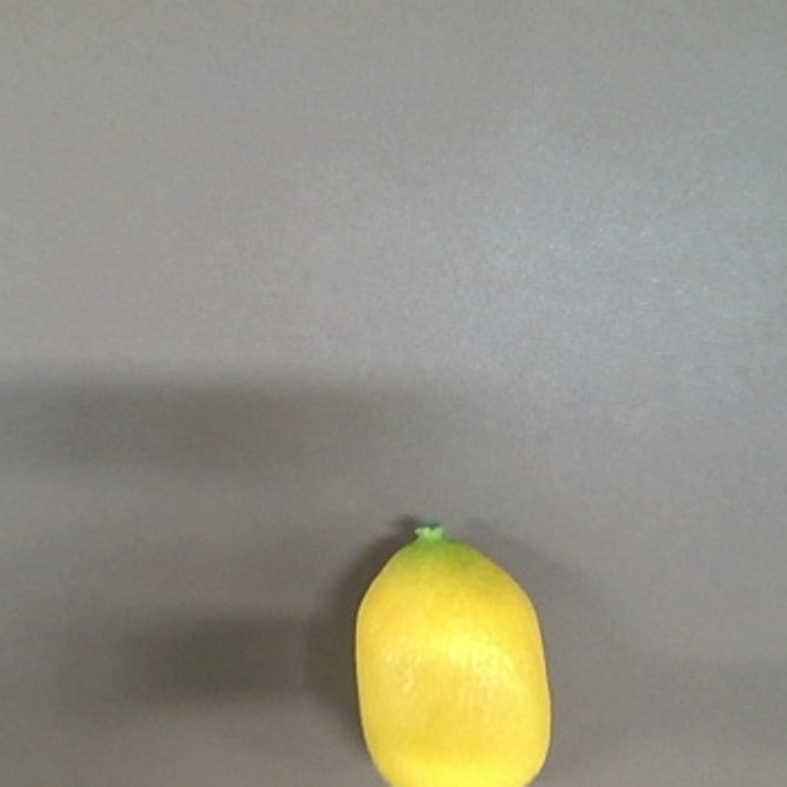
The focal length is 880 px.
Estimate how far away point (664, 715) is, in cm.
30.6
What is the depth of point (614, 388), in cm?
28.7
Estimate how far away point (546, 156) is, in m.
0.276
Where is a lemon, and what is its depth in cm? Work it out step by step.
Position in the image: (452, 677)
Opposite edges: (355, 671), (546, 671)
Apparent size = 546 - 355 = 191 px
Actual size ≈ 5.6 cm
Distance from the camera = focal length * actual size / apparent size = 880 * 5.6 / 191 = 25.8 cm
